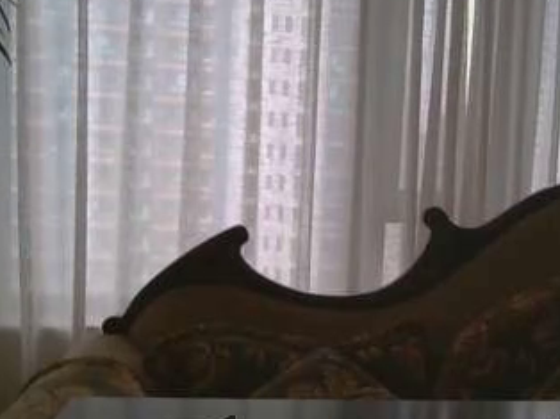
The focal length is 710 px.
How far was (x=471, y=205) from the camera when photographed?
255.7 centimetres

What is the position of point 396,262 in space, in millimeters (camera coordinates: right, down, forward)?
(425, 195, 2528)

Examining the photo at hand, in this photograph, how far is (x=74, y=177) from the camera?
2465 mm

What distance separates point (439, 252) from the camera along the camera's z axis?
1.960 metres

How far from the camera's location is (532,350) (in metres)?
1.671

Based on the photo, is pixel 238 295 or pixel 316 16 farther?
pixel 316 16

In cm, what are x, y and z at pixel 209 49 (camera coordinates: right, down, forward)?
(-23.3, -54.1, 247.9)

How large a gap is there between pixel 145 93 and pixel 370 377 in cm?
132.3

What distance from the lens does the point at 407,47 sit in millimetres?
2526

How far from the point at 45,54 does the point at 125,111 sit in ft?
1.015

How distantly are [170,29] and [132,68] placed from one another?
0.182 metres

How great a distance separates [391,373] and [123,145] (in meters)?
1.273

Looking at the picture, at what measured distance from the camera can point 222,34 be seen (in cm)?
248.0

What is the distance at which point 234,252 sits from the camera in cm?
192.5

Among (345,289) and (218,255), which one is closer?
(218,255)

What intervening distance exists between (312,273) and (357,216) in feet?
0.855

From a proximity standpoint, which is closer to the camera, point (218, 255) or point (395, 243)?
point (218, 255)

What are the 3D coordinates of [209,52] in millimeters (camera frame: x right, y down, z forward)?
(-233, -529, 2479)

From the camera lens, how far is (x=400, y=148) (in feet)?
8.322

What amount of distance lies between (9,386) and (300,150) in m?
1.284

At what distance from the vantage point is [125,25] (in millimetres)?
2460
